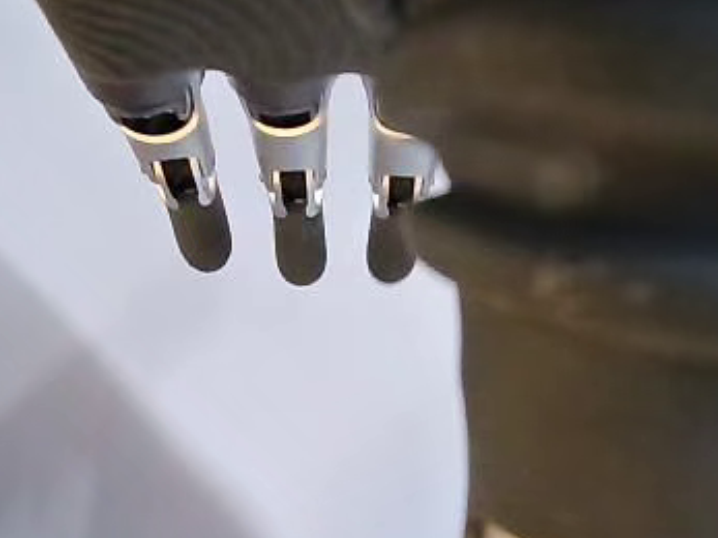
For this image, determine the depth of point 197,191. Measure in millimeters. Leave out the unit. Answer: 158
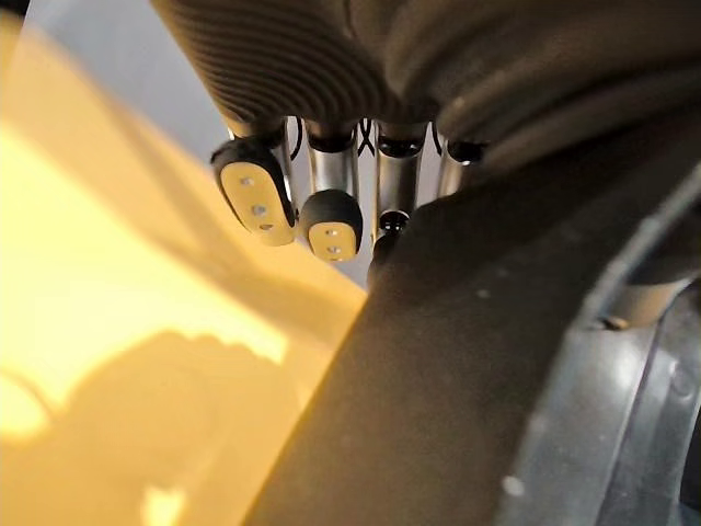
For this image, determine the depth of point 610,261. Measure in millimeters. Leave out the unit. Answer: 55
